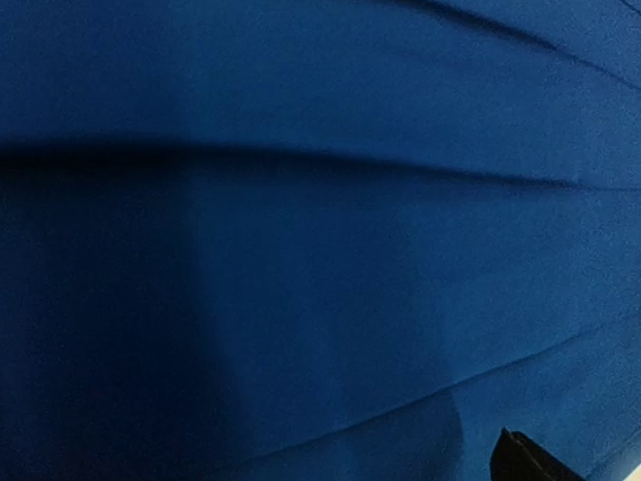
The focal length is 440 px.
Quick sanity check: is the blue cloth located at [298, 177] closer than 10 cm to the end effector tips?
yes
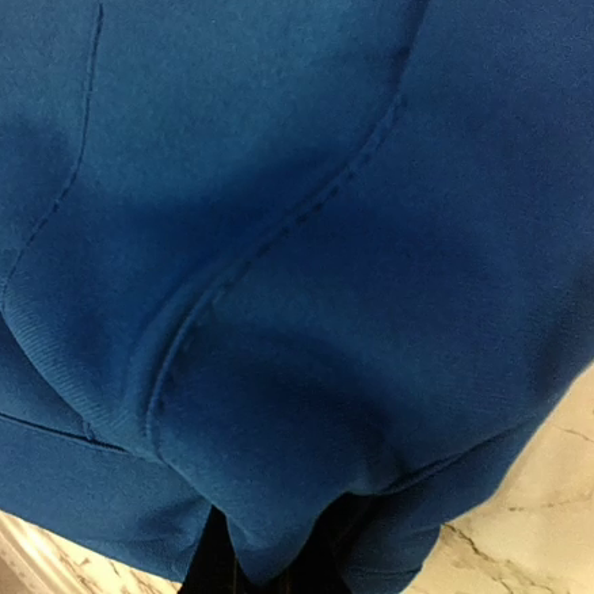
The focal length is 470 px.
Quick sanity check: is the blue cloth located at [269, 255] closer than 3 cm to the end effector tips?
no
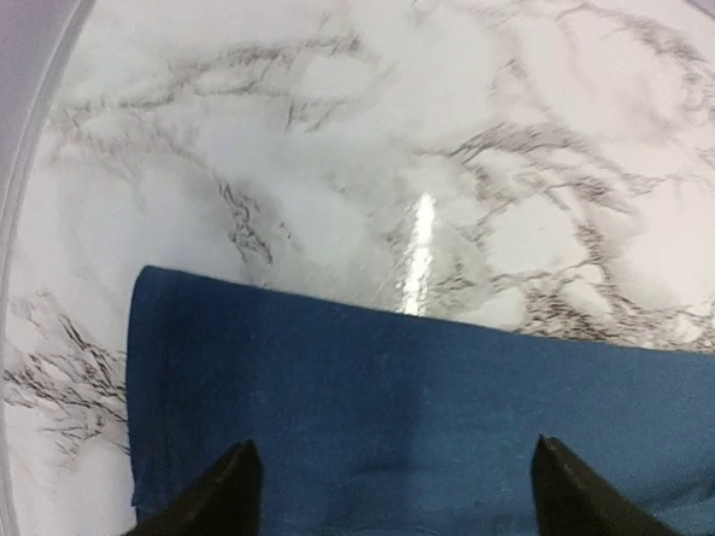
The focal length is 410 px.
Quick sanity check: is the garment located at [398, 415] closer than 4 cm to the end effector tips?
no
